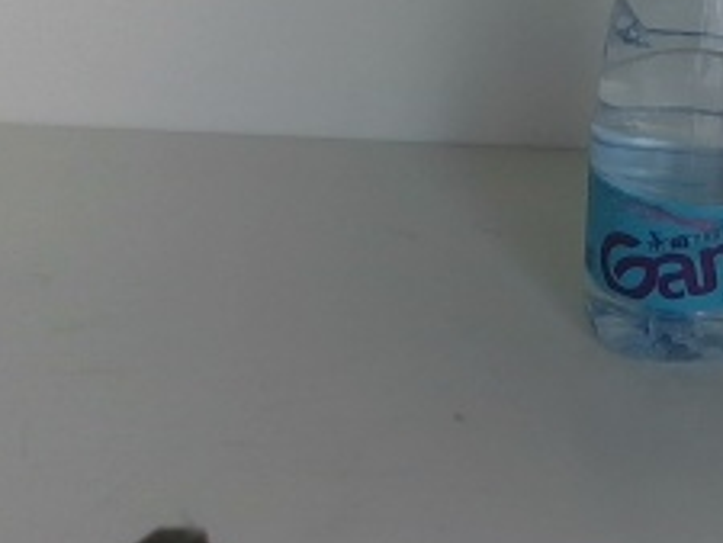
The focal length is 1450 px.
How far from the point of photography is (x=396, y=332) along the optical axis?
51.6 centimetres

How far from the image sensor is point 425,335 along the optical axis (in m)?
0.51

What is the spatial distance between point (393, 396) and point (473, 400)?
0.086ft

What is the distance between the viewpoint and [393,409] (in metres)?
0.47

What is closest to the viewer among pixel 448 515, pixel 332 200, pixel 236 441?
pixel 448 515

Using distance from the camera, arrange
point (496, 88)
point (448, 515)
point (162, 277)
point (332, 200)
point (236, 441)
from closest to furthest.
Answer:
point (448, 515) < point (236, 441) < point (162, 277) < point (332, 200) < point (496, 88)

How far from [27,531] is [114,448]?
43mm

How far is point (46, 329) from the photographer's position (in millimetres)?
517

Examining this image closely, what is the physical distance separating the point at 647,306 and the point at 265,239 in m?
0.16

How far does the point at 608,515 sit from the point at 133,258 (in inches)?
8.74

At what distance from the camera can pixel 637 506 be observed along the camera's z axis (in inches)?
16.84

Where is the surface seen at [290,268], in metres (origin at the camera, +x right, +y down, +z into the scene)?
(-0.026, -0.001, 0.558)

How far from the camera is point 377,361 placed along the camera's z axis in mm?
499

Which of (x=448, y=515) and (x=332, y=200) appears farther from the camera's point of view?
(x=332, y=200)

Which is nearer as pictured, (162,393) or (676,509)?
(676,509)

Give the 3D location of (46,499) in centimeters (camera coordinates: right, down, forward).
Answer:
(-8.7, 6.4, 43.4)

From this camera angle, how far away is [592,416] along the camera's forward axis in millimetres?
469

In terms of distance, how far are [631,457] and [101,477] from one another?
6.21 inches

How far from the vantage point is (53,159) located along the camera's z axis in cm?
63.9

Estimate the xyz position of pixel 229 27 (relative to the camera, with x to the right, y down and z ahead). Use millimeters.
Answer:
(-56, -106, 646)

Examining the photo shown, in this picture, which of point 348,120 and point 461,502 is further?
point 348,120

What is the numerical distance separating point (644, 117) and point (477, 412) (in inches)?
4.34

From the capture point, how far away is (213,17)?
25.36 inches
